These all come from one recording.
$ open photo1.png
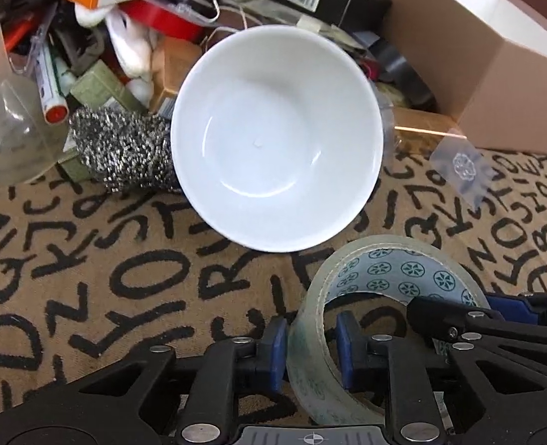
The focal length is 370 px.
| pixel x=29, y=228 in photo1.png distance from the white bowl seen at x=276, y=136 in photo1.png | 6.4 in |
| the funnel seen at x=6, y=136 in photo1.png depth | 7.9 in |
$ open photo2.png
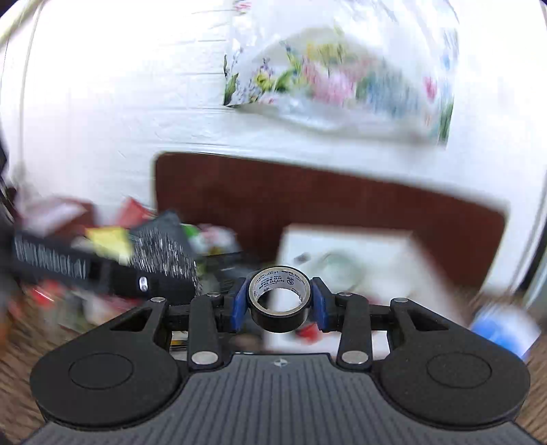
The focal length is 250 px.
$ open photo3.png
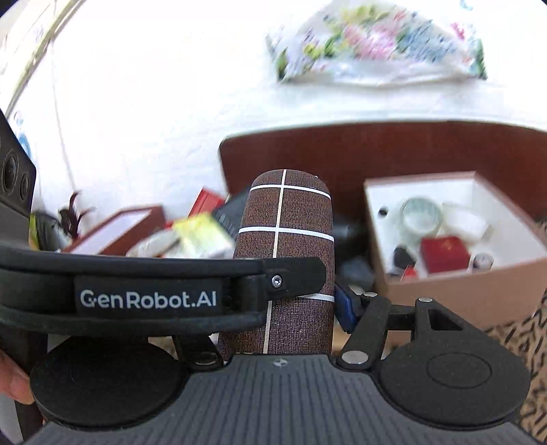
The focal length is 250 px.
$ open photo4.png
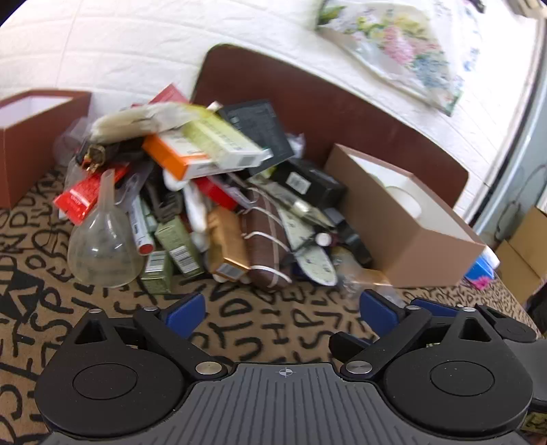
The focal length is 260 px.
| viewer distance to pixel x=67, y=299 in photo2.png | 12.0 in |
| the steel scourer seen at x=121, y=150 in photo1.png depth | 7.7 in |
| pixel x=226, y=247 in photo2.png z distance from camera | 18.6 in |
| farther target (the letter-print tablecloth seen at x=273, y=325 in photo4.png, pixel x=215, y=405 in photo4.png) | The letter-print tablecloth seen at x=273, y=325 in photo4.png |
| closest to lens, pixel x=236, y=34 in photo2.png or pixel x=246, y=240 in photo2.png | Pixel x=236, y=34 in photo2.png |
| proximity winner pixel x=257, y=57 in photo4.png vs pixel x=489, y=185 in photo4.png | Pixel x=257, y=57 in photo4.png |
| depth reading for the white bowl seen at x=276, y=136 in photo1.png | 8.9 in |
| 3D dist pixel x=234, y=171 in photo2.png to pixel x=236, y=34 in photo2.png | 11.1 in |
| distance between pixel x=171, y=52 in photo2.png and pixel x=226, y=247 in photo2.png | 17.5 in |
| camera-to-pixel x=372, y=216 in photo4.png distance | 15.7 in |
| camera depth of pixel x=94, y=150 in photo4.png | 7.0 in |
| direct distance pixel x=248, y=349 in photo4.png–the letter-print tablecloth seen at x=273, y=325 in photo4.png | 1.6 in |
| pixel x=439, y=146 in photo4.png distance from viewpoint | 26.1 in |
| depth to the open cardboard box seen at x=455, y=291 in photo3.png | 9.2 in |
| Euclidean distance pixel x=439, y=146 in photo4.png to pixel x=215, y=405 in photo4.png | 33.6 in |
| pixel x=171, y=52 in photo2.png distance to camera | 17.1 in |
